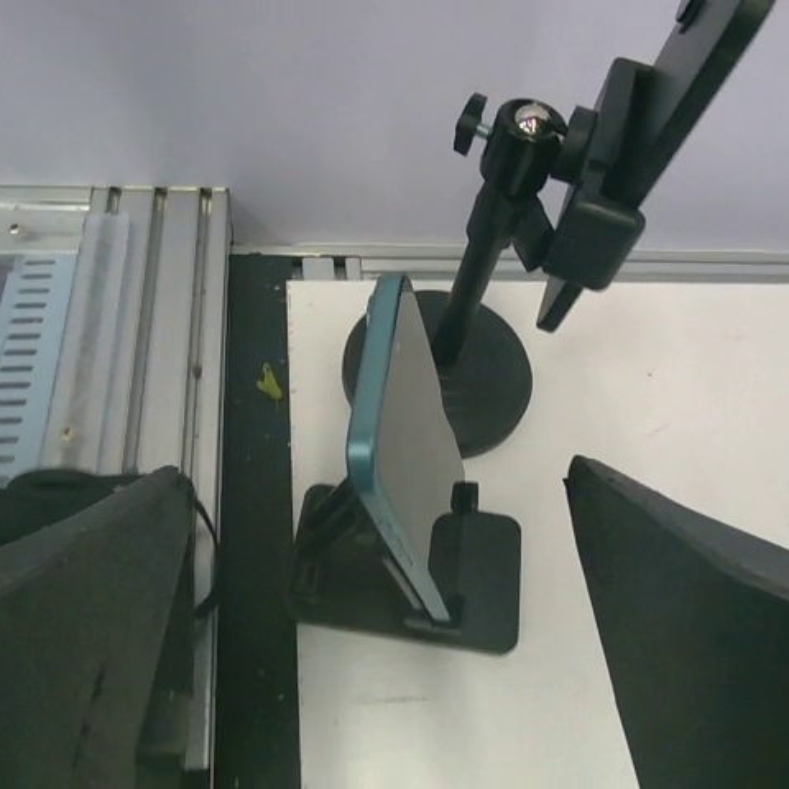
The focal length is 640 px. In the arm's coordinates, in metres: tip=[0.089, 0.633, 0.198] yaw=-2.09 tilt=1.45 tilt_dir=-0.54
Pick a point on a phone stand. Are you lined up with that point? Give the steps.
Phone stand: at (347, 584)
Where the gripper would land if lowered vertically: (370, 510)
Gap right in the image ~ 0.003 m
Gap up in the image ~ 0.025 m (measured parallel to the ground, though from here the point appears below the landing spot)
Image right, in the arm's axes = (cos(yaw), sin(yaw)) = (cos(-2.09), sin(-2.09)) = (-0.496, -0.868)
Image up, in the arm's axes = (-sin(yaw), cos(yaw)) = (0.868, -0.496)
Move = gap right * image right + gap up * image up = 0.003 * (-0.496, -0.868) + 0.025 * (0.868, -0.496) = (0.020, -0.015) m
New position = tip + move = (0.089, 0.633) + (0.020, -0.015) = (0.109, 0.618) m
Length of the move = sqrt(0.020**2 + (-0.015)**2) = 0.025 m
Lined up (within 0.02 m)? 0.025 >= 0.02, so no
